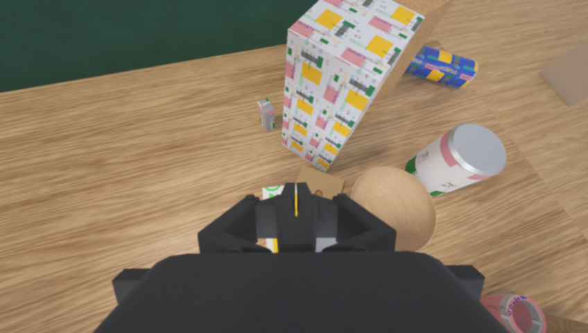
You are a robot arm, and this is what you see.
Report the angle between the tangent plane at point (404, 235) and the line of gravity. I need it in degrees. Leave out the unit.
53
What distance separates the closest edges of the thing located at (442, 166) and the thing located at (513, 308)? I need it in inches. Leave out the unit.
5
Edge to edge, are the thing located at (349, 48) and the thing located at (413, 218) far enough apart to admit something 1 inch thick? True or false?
true
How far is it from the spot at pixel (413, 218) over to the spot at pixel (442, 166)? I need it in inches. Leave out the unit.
4
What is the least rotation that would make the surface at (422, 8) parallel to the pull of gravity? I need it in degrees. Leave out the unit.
90
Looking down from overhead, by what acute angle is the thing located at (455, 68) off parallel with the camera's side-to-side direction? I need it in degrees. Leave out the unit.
18
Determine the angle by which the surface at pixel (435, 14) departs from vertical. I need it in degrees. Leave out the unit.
0
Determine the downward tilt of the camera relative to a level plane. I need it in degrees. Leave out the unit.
68
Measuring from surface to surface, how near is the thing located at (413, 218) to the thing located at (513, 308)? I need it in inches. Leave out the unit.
4
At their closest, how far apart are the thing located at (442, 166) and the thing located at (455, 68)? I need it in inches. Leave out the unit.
6
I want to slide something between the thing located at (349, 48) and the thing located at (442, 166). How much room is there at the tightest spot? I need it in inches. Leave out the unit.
4
